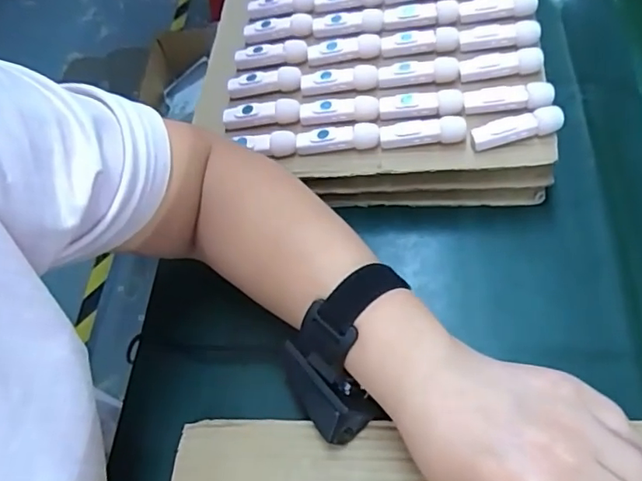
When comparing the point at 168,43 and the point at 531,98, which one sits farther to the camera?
the point at 168,43

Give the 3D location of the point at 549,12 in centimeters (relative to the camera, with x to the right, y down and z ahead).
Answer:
(22.9, -22.6, 55.8)

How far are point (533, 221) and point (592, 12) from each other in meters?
0.25

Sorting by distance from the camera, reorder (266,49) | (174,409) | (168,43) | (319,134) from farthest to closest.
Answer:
(168,43)
(266,49)
(319,134)
(174,409)

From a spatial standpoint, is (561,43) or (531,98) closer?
(531,98)

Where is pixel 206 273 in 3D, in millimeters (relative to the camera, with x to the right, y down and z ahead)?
(-83, 24, 400)

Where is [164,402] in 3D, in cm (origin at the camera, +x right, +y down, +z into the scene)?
(-11.2, 11.7, 38.9)

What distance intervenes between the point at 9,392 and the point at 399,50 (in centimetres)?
39.5

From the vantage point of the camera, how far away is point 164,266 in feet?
1.35

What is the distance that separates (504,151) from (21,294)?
330 mm

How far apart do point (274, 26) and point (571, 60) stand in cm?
27.4

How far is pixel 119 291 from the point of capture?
1.28 metres

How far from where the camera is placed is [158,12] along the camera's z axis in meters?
1.89

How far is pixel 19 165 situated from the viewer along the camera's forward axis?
0.811 feet

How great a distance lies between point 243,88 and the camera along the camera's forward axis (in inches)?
19.09

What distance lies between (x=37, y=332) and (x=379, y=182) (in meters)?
0.27

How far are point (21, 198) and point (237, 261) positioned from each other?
0.429 feet

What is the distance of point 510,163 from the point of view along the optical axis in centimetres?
40.7

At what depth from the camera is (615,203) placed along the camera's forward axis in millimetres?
428

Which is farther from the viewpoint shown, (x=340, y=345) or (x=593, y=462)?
(x=340, y=345)

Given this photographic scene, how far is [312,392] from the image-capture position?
335 millimetres

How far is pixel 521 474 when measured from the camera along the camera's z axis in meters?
0.23

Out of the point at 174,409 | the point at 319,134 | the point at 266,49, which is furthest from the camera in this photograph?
the point at 266,49
